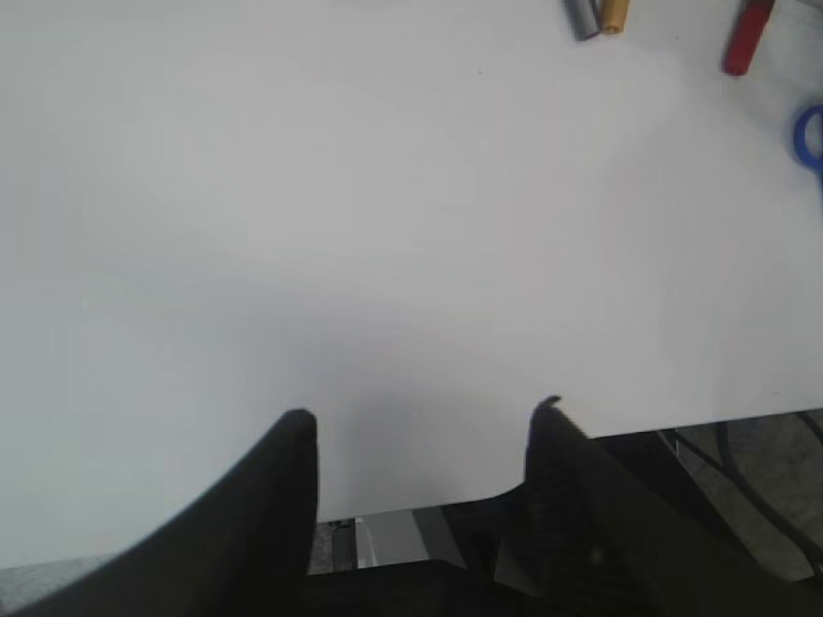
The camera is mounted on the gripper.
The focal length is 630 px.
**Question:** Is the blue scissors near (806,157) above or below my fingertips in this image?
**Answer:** above

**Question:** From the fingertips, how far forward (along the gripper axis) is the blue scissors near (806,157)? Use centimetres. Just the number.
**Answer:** 26

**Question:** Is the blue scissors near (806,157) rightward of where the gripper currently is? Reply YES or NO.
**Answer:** YES

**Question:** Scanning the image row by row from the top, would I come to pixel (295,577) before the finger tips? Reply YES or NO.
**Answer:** NO

